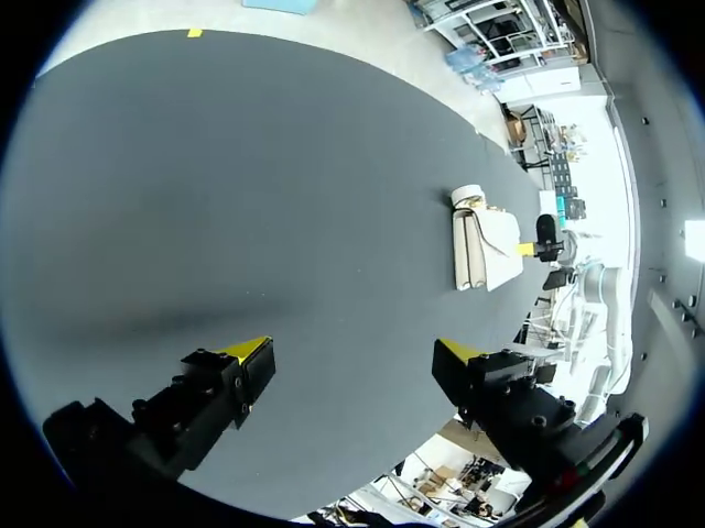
Operator: Camera distance of the surface at column 290, row 354?
A. 208 mm B. 318 mm
Robot: A.
Operator: Please report the distance between the lens and the surface at column 255, row 120.
A. 54 mm B. 174 mm C. 97 mm
Robot: B.
Operator: So how far away from us is the surface at column 206, row 96 in this picture?
A. 65 mm B. 141 mm
Robot: B.
Operator: depth from camera for the surface at column 183, row 228
A. 148 mm B. 16 mm C. 33 mm D. 70 mm
Robot: A.
Operator: How far is the surface at column 238, row 209 from me, looking through this camera?
A. 119 mm B. 175 mm
Robot: B.
Operator: What distance separates the surface at column 333, row 275 from the camera?
A. 100 mm B. 233 mm C. 153 mm
Robot: B.
Operator: The surface at column 323, row 122 is how far from the camera?
A. 216 mm B. 450 mm C. 312 mm
Robot: A.
Operator: Not the pixel distance, the real one: how far is the surface at column 183, row 228 from the surface at column 255, row 120?
A. 116 mm B. 54 mm
Robot: A.
